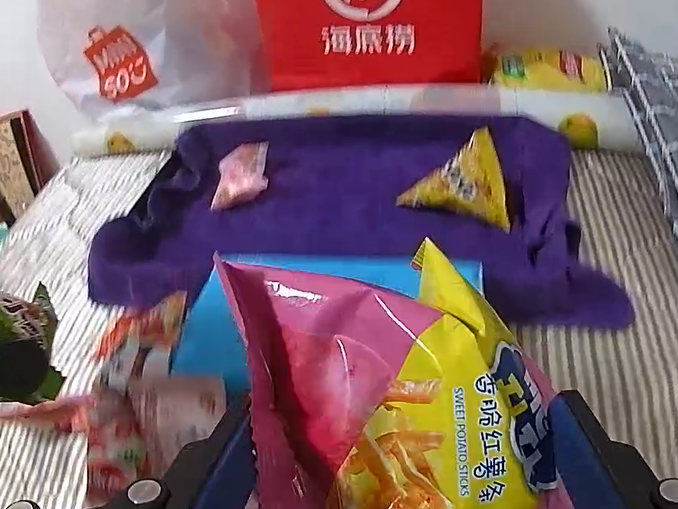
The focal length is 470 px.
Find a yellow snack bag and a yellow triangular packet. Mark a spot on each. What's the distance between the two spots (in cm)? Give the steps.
Yellow snack bag: pixel (547, 68), depth ≈ 47.0 cm
Yellow triangular packet: pixel (462, 186), depth ≈ 33.3 cm
Difference in the image plane ≈ 20.0 cm
Depth difference = 47.0 - 33.3 = 13.7 cm
Distance = sqrt(difference in the image plane^2 + depth difference^2) = sqrt(20.0^2 + 13.7^2) = 24.2 cm
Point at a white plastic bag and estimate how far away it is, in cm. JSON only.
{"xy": [126, 1], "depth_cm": 35.3}
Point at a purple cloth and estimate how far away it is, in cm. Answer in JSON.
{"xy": [339, 209], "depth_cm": 37.3}
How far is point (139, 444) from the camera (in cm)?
20.1
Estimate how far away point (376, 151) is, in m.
0.42
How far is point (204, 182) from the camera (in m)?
0.40
